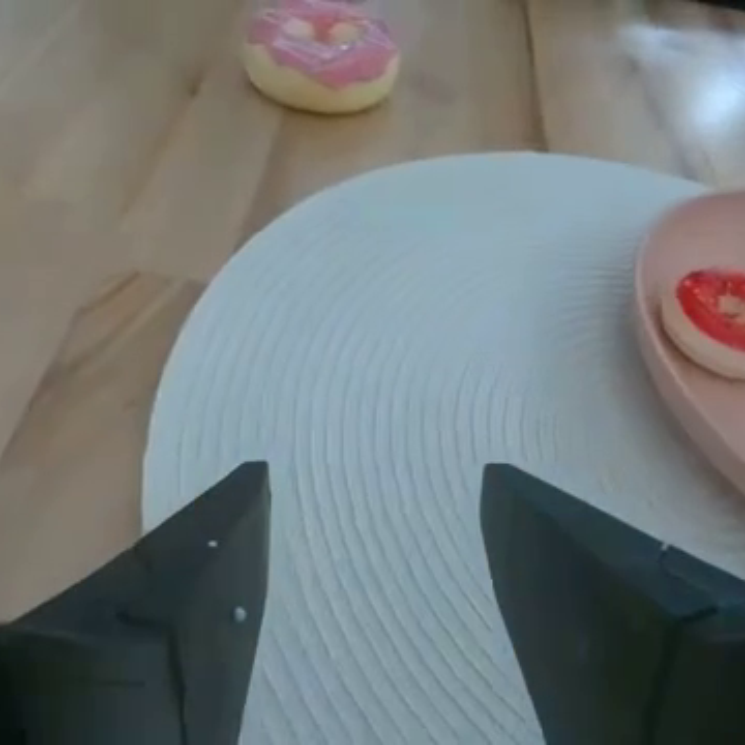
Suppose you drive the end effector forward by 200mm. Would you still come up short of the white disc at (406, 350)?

No.

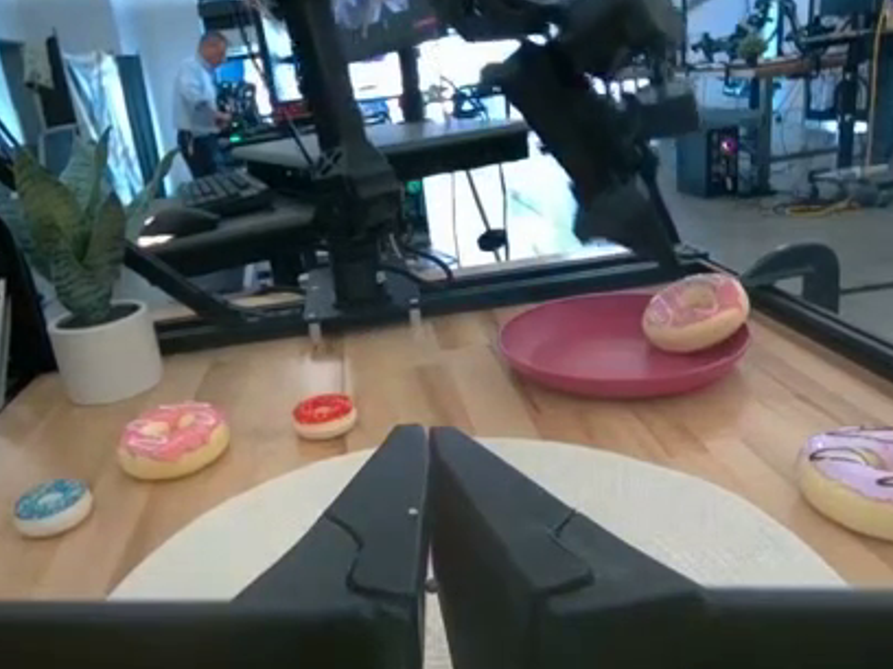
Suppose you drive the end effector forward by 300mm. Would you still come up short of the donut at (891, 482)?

No.

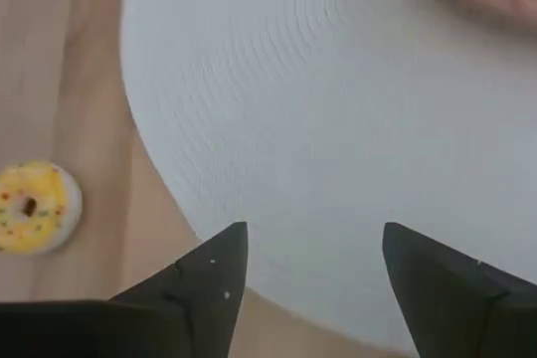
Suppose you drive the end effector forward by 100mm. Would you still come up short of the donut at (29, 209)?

No.

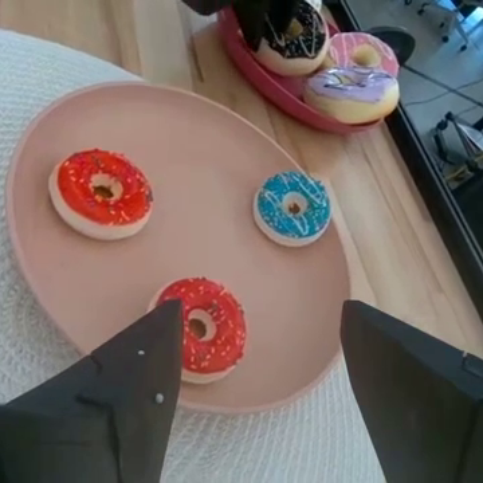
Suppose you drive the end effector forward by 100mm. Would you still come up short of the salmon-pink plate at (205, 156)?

Yes.

